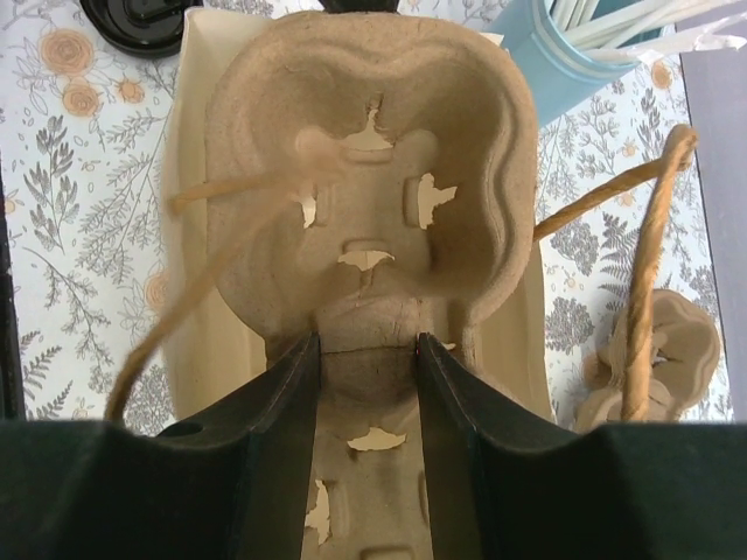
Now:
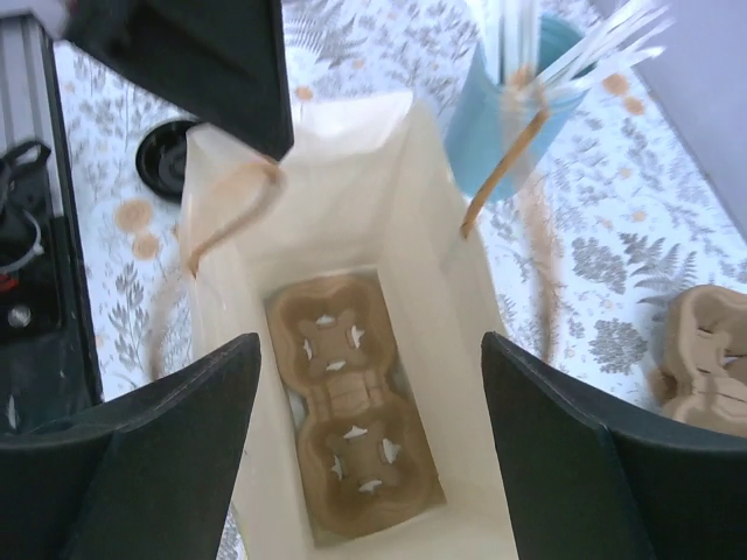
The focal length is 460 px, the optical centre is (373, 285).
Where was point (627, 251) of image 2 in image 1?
[605, 233]
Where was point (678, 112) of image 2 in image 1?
[700, 97]
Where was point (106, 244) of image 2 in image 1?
[27, 82]
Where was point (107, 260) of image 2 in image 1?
[28, 105]
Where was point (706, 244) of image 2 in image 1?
[676, 243]
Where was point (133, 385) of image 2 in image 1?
[52, 269]
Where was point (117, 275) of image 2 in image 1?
[39, 129]
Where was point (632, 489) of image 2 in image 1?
on the gripper
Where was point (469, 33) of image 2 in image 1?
out of view
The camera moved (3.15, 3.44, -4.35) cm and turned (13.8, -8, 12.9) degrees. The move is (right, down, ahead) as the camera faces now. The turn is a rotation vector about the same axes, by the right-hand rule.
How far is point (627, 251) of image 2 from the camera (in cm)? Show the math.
In image 1: (605, 233)
Lens distortion: small
With the camera's turn undone = (605, 233) rotated by (-13.8, 8, -12.9) degrees = (682, 282)
Parallax in x = 682 - 627 = 55 px
Pixels from centre = 682 - 373 = 309 px
Depth = (focal length × move right - pixels from centre × move ahead) / parallax = (460 × 3.15 - 309 × (-4.35)) / 55 = (1449 - (-1344.15)) / 55 = 2793.15 / 55 = 50.8 cm
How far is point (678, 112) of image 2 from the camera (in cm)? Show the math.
In image 1: (700, 97)
Lens distortion: small
With the camera's turn undone = (700, 97) rotated by (-13.8, 8, -12.9) degrees = (730, 129)
Parallax in x = 730 - 678 = 52 px
Pixels from centre = 730 - 373 = 357 px
Depth = (focal length × move right - pixels from centre × move ahead) / parallax = (460 × 3.15 - 357 × (-4.35)) / 52 = (1449 - (-1552.95)) / 52 = 3001.95 / 52 = 57.7 cm
